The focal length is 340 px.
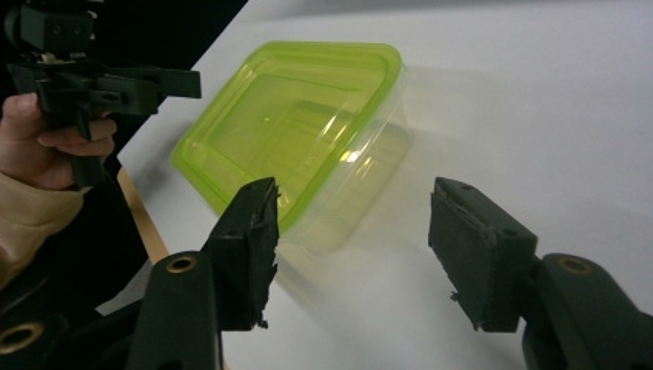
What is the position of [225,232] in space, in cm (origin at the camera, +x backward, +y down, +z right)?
(-7.4, 1.0, -2.2)

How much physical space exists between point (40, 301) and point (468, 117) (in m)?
0.431

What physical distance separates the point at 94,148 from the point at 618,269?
360 millimetres

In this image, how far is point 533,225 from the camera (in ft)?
0.438

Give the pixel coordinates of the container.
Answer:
(301, 131)

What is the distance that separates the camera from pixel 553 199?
0.134m

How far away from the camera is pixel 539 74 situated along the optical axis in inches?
6.50

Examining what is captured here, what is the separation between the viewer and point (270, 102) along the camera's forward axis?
0.215m

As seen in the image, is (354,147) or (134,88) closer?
(354,147)

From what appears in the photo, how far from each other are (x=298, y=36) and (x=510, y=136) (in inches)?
9.91

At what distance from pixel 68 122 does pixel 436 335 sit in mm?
317

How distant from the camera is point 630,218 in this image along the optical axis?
0.385 feet

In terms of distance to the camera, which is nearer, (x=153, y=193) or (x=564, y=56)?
(x=564, y=56)

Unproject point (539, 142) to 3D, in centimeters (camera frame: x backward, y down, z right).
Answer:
(-14.9, -1.9, 9.6)

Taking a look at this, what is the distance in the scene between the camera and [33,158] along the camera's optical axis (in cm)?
28.8

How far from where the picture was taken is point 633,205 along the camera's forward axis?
0.389ft

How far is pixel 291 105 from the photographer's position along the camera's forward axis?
0.201 metres

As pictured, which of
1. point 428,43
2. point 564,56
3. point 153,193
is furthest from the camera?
point 153,193
